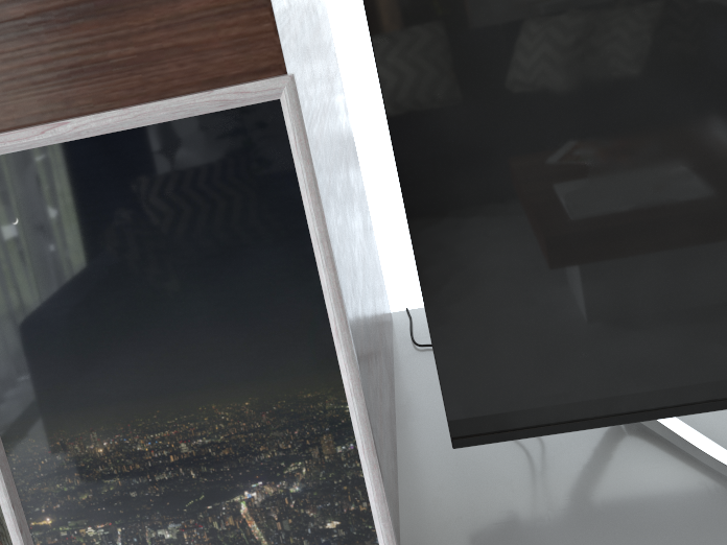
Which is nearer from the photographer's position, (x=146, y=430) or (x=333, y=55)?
(x=146, y=430)

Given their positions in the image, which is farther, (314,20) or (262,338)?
(314,20)

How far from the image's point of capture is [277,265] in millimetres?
1112

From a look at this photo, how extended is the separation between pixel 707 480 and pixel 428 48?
724 mm

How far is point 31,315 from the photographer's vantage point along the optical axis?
1144mm

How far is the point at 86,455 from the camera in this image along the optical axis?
1209mm

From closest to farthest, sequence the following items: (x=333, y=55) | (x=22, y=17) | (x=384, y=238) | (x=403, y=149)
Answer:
(x=22, y=17) → (x=403, y=149) → (x=333, y=55) → (x=384, y=238)

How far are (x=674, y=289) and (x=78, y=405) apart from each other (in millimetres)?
807

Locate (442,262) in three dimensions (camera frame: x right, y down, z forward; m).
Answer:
(0.11, -0.01, 1.29)

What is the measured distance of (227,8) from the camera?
101 centimetres

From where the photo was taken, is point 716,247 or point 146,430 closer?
point 146,430

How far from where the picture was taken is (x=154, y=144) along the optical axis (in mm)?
1065

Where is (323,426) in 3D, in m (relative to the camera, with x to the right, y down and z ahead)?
(-0.05, 0.19, 1.18)

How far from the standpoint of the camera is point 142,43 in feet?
3.36

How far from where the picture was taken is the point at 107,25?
40.1 inches

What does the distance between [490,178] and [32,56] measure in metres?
0.60

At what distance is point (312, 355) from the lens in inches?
45.3

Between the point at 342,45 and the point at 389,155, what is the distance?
34cm

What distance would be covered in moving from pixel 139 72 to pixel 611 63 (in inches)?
23.4

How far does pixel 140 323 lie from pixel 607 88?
0.66m

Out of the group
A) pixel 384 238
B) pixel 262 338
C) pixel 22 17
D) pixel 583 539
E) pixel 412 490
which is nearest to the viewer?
pixel 22 17

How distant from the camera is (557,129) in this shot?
1213 millimetres

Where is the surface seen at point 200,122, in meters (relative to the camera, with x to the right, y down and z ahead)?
(-0.19, -0.17, 1.05)
